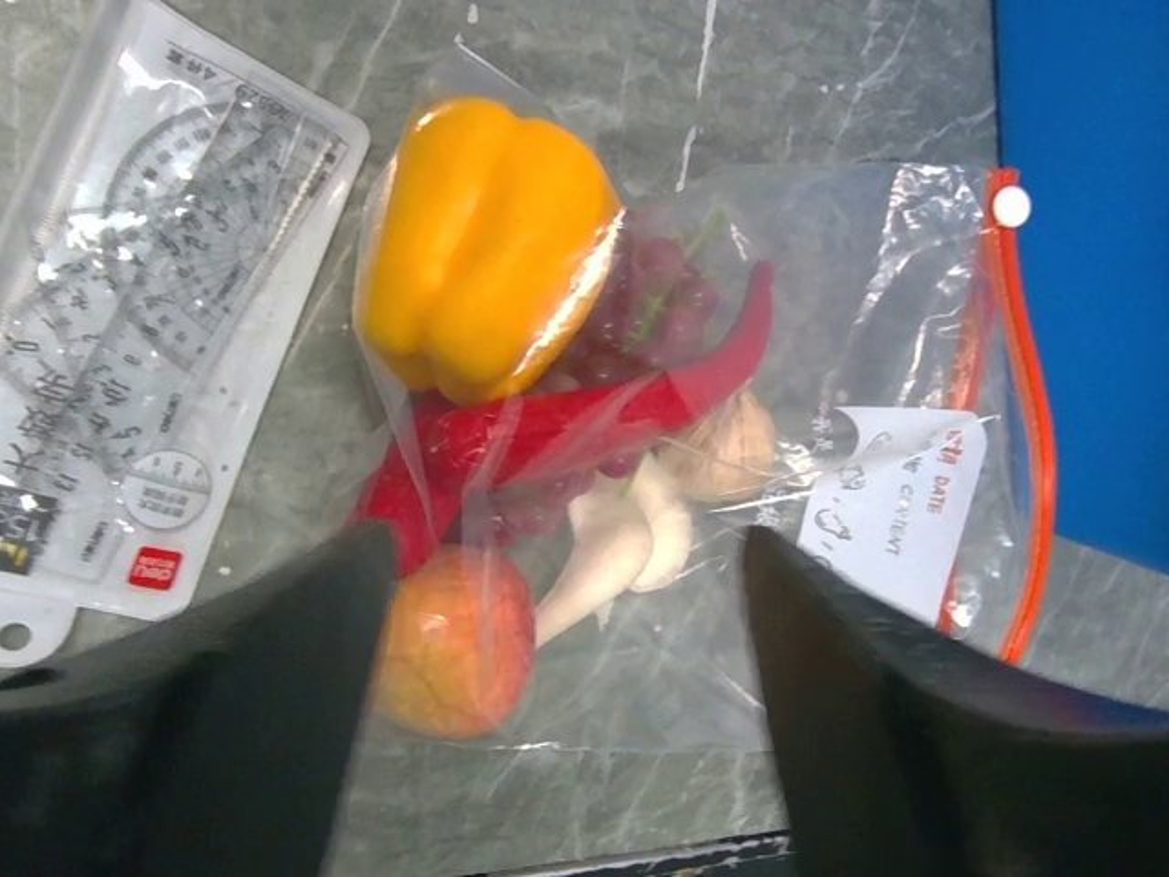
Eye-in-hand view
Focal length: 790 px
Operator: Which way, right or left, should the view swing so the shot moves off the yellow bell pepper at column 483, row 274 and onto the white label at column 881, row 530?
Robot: right
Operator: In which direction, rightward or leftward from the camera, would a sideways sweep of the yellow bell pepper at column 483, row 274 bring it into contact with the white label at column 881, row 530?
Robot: rightward
